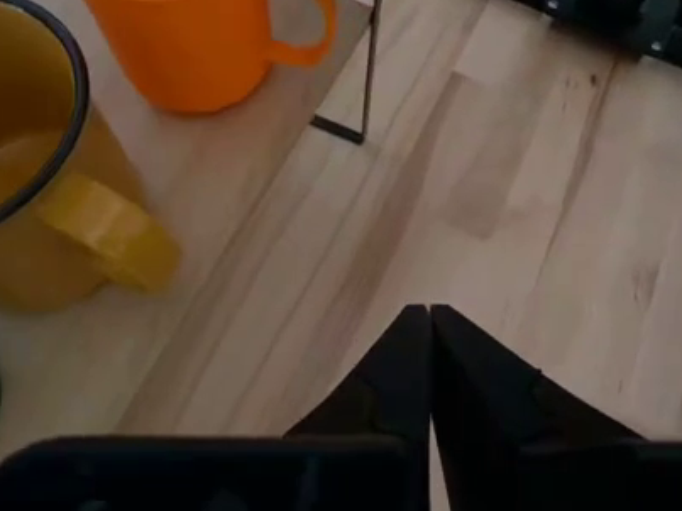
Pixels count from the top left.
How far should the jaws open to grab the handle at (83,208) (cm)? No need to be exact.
About 2 cm.
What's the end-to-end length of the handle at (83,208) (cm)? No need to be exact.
It comes to about 6 cm.
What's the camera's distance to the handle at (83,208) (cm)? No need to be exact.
I'd estimate 19 cm.
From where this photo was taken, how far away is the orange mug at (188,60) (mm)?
Depth: 255 mm.
